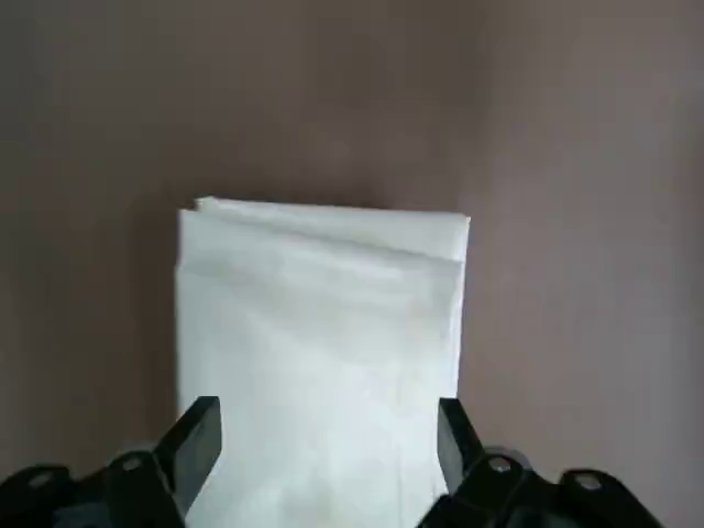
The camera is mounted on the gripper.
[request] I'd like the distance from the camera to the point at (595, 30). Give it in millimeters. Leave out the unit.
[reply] 346
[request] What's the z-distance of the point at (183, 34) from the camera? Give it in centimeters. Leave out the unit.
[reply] 25.7
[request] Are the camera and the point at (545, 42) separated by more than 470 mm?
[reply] no
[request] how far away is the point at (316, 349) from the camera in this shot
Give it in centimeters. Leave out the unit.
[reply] 27.3
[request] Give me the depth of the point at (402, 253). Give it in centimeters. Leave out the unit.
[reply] 27.3
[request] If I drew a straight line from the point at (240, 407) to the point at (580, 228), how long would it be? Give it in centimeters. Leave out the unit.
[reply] 31.3
